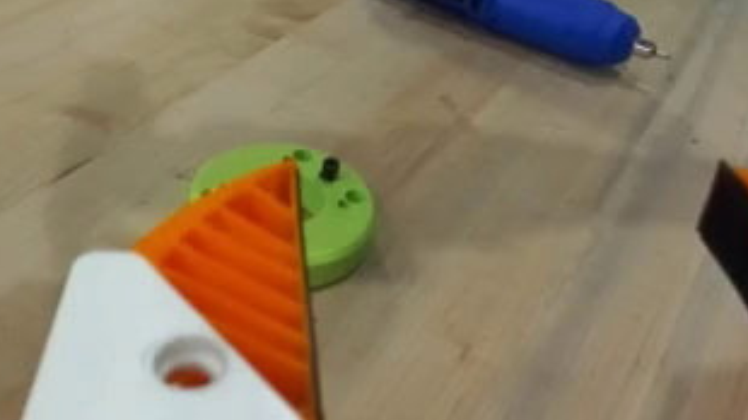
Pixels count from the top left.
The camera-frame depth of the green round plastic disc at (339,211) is 16 inches.
